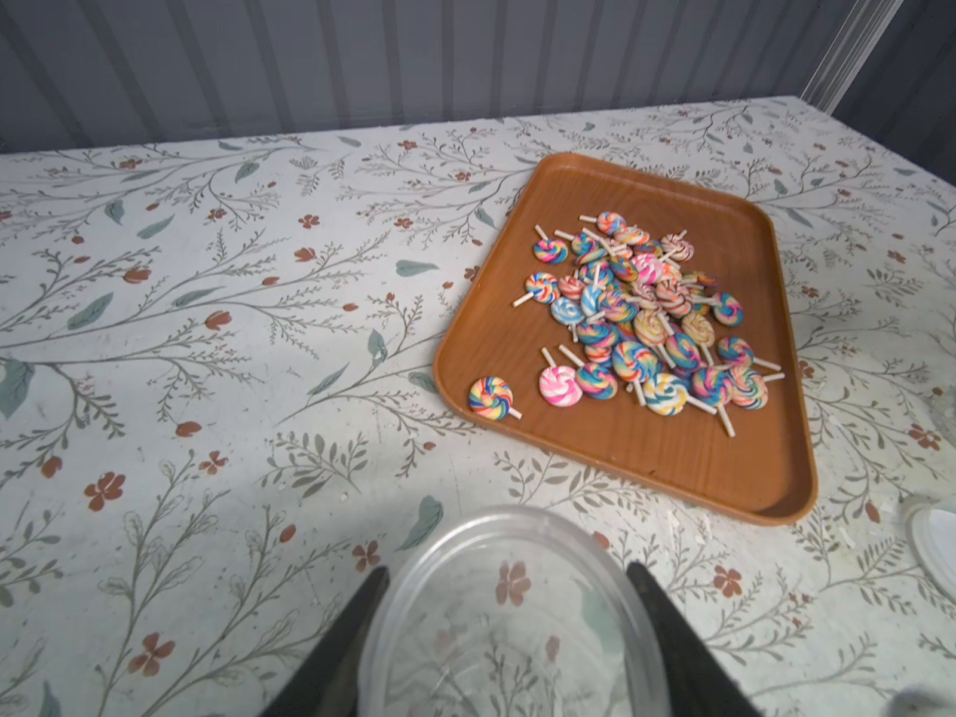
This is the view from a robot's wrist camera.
How far must the fingertips go to be at the brown tray at pixel column 749, row 476?
19.0 cm

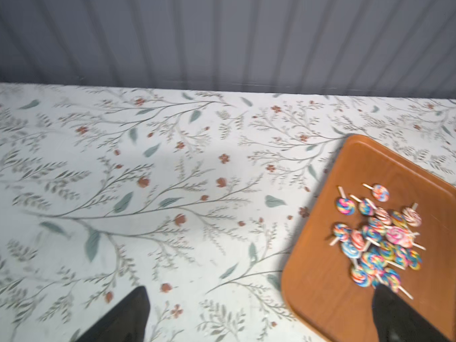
How far must the fingertips go to be at the brown tray at pixel column 326, row 300?
21.6 cm

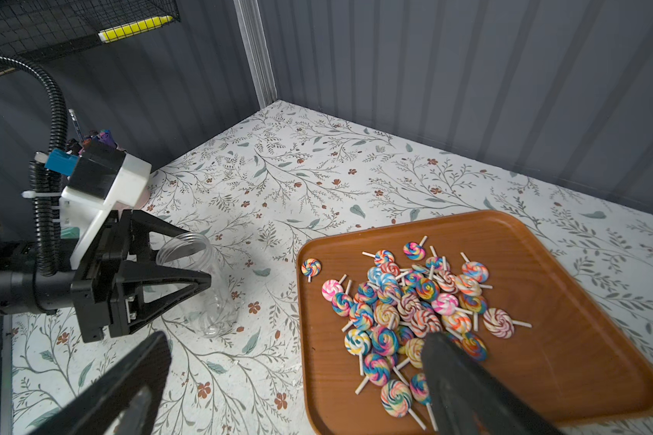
How far must the fingertips go to be at the jar at pixel column 181, row 246?
22.3 cm

